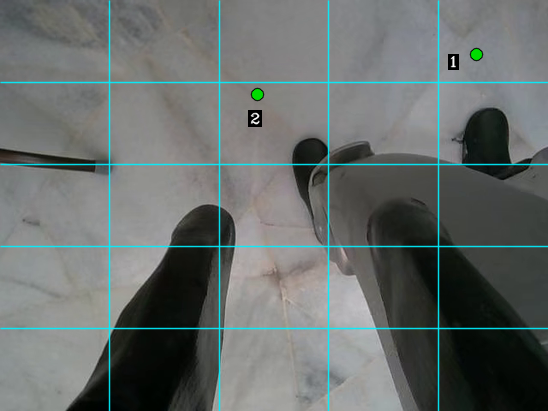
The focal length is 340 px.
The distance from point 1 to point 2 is 35.5 centimetres.
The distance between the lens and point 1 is 54.9 centimetres.
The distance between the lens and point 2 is 56.1 centimetres.
